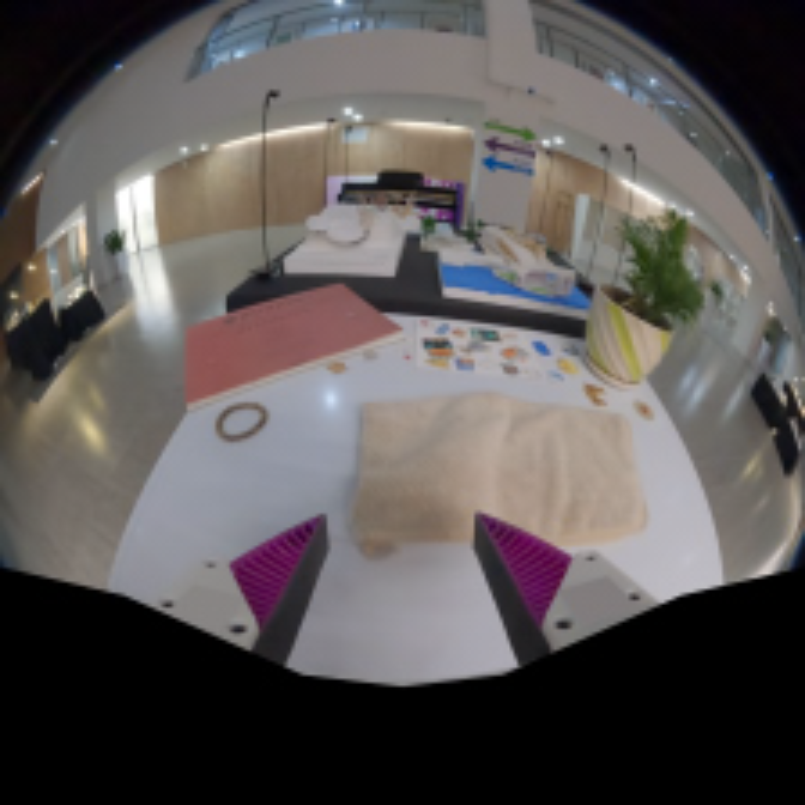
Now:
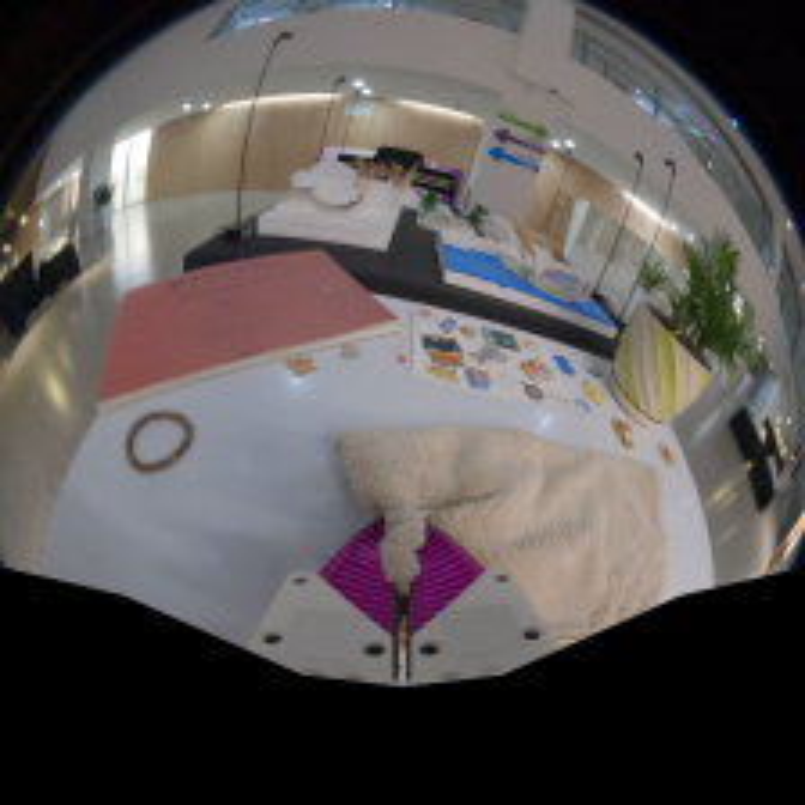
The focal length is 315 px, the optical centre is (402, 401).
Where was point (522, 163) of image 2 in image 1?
[516, 168]
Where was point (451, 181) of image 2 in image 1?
[453, 196]
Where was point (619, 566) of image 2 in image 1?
[581, 483]
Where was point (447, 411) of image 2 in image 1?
[440, 387]
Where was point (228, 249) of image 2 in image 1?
[264, 290]
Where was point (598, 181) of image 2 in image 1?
[594, 173]
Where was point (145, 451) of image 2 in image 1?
[232, 428]
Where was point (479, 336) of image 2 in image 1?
[468, 334]
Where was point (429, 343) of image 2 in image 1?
[428, 343]
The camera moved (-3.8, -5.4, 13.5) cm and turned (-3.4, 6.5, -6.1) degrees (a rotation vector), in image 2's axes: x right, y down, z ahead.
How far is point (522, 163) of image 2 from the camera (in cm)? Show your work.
Same point in image 1: (516, 168)
Lens distortion: too large to triangulate
Depth ~ 240.2 cm
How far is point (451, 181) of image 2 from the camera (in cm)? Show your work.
Same point in image 1: (453, 196)
Lens distortion: too large to triangulate
Depth ~ 291.3 cm
